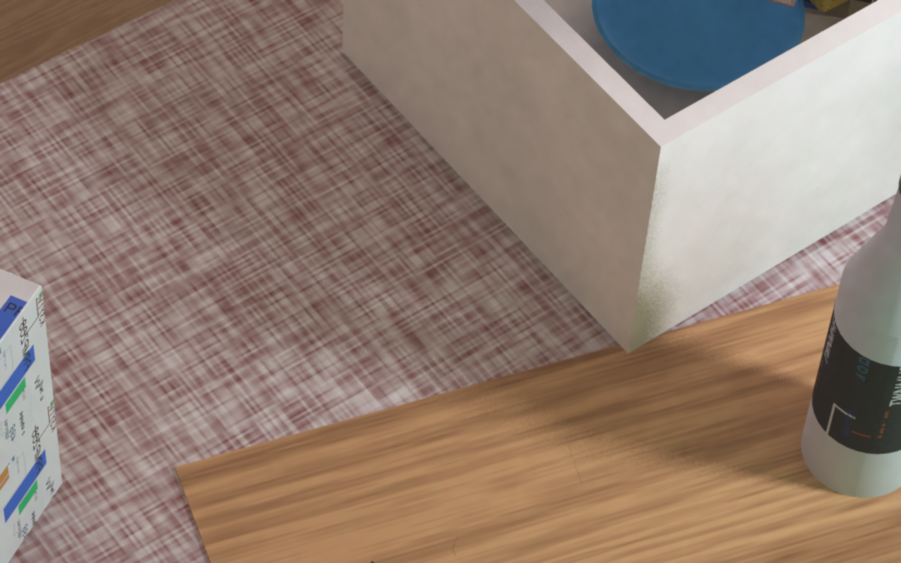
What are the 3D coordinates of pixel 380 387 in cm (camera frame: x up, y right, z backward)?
(-5.5, -3.7, -154.9)

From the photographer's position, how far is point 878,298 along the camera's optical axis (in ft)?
4.604

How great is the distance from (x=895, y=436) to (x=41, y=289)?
16.95 inches

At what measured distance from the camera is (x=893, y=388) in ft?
4.731

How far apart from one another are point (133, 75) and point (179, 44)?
0.035m

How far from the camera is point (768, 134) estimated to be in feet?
4.907

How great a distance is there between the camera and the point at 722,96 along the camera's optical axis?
57.26 inches

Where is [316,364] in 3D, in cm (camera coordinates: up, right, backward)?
(-4.4, -7.0, -155.6)

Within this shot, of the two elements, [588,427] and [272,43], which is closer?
[588,427]

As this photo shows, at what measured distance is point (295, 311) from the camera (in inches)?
62.06

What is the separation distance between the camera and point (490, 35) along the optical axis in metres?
1.526

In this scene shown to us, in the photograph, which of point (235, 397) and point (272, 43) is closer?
point (235, 397)

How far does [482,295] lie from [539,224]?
49mm

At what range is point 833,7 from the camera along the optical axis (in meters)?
1.719

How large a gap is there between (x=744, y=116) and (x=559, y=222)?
140 mm

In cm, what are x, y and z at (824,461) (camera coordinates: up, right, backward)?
(-9.2, 19.1, -150.9)

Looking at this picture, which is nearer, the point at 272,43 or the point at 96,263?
the point at 96,263

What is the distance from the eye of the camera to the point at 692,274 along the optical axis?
1.551 m

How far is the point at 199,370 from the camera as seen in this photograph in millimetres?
1550

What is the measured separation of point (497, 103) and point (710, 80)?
0.172 metres

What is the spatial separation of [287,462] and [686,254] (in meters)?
0.232
